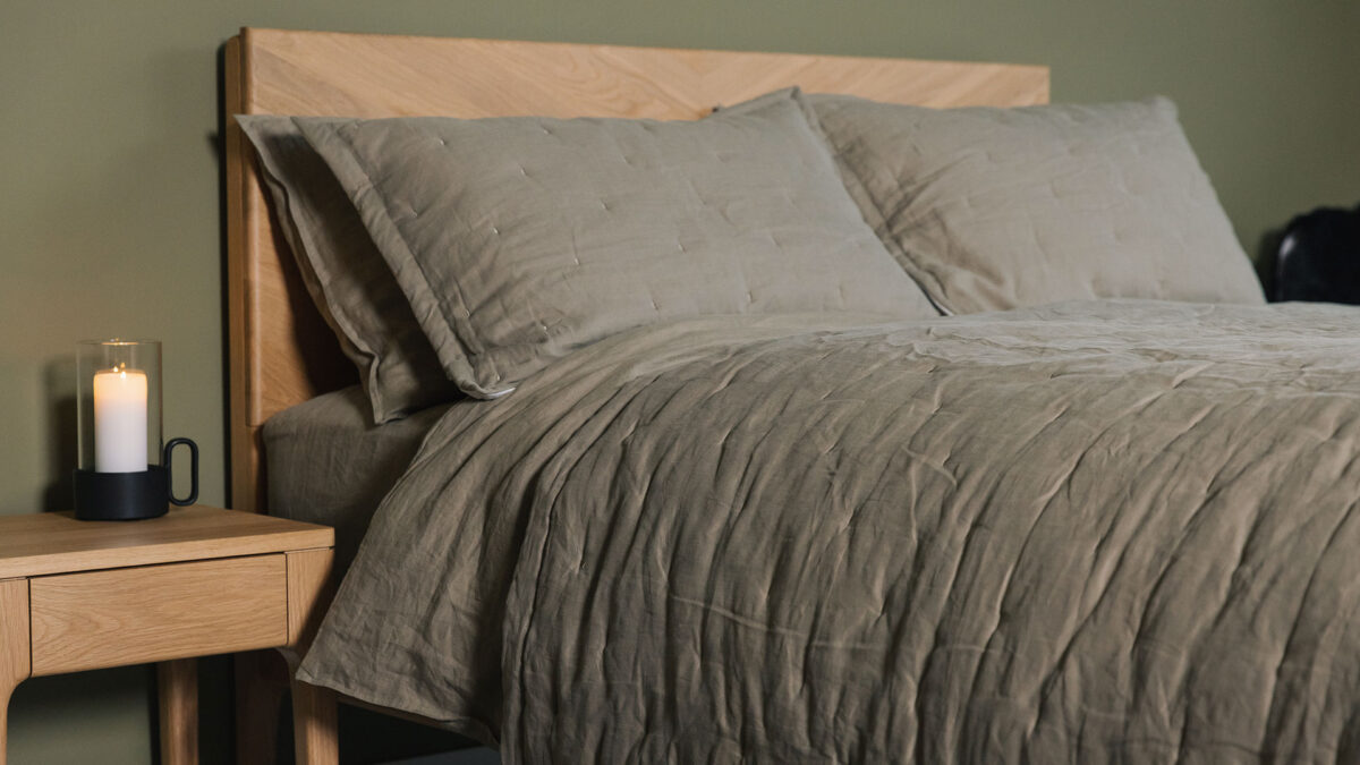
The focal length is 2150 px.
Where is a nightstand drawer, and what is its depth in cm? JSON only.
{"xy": [156, 614], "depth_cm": 250.5}
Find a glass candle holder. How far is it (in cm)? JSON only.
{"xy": [122, 433], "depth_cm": 269.7}
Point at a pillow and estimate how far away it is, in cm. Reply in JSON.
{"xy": [604, 226], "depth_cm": 270.3}
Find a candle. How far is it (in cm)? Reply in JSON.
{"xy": [120, 421], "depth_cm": 269.2}
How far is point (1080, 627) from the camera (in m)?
1.91
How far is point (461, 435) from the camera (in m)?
2.53
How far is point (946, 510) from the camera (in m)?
2.04
